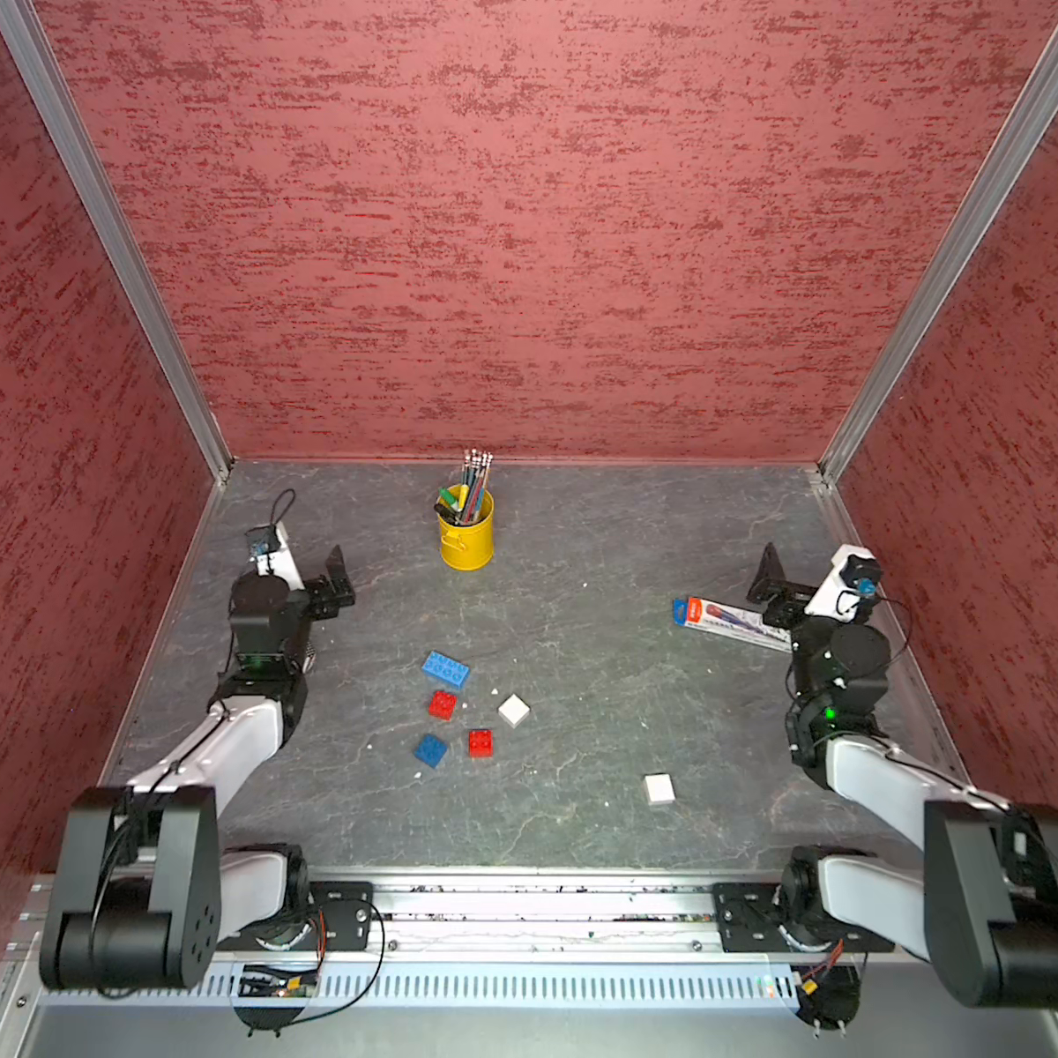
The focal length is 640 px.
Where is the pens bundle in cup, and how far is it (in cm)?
(461, 505), 101.8 cm
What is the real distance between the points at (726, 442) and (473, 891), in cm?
88.5
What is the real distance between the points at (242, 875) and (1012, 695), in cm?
94.6
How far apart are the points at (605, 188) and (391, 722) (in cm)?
79.9
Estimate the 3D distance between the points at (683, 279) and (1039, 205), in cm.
43.2
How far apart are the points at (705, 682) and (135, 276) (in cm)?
104.0
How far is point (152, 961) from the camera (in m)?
0.409
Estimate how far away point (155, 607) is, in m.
1.051
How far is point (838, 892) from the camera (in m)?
0.624
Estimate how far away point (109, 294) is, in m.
0.926
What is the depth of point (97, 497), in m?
0.889
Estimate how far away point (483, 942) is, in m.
0.743
